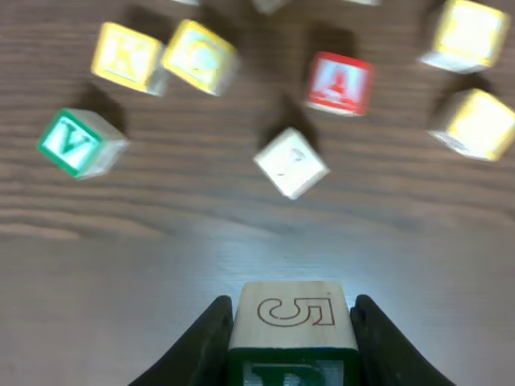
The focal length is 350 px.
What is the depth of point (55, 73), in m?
0.224
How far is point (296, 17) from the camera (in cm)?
21.9
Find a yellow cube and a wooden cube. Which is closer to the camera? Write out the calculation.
Yellow cube: pixel (200, 58), depth ≈ 19.4 cm
Wooden cube: pixel (292, 342), depth ≈ 7.3 cm
Depths: 7.3 < 19.4
Closer to the camera: wooden cube
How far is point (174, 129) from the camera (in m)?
0.231
